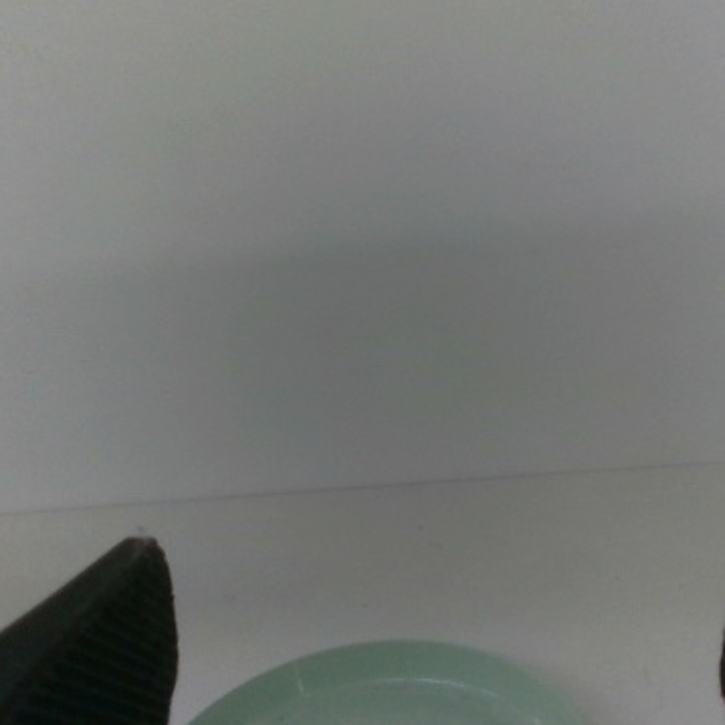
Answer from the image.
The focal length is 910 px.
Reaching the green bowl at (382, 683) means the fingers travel 15 mm left, 224 mm down and 262 mm forward.
